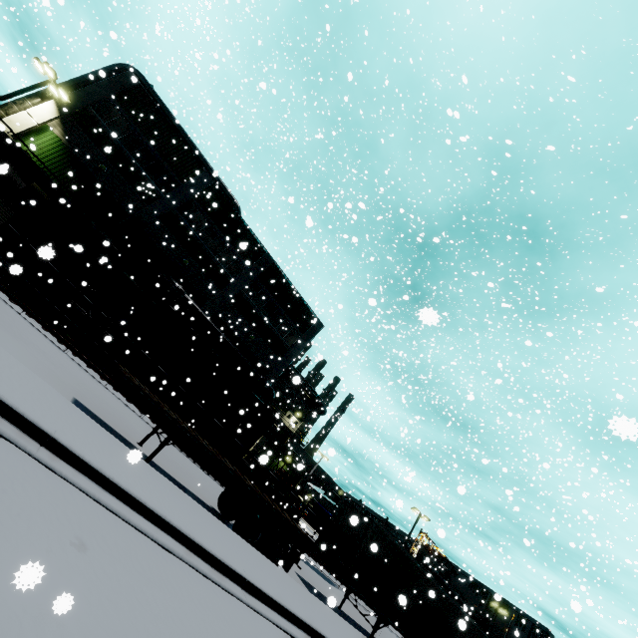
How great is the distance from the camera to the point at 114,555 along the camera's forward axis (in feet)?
14.3

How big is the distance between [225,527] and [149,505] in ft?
13.9

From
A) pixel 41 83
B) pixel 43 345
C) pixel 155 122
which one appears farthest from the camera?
pixel 155 122

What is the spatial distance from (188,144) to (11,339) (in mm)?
21625

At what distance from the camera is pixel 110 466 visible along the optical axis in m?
6.17

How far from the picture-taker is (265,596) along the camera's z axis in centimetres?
717

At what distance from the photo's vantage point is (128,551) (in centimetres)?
474

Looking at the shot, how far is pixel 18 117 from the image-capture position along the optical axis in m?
19.7

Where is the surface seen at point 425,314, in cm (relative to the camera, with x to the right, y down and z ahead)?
(82, -3, 247)

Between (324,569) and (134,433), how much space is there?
1602 cm

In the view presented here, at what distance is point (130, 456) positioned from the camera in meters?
3.55

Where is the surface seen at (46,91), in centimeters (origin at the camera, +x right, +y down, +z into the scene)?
(-1810, -1512, 2117)

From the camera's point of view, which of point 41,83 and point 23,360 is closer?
point 23,360

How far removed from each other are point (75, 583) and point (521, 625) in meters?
95.1

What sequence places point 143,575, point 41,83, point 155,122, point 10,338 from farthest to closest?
point 155,122 → point 41,83 → point 10,338 → point 143,575

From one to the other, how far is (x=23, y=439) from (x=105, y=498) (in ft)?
5.18

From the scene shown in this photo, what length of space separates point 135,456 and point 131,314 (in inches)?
893

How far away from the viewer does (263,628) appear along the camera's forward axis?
20.5ft

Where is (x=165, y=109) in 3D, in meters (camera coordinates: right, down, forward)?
(-12.04, -16.51, 25.09)

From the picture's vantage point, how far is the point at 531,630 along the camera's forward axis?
62875 millimetres

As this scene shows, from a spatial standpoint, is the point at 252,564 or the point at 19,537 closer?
the point at 19,537

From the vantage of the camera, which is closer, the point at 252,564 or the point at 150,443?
the point at 252,564

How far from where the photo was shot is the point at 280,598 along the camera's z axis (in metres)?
7.52
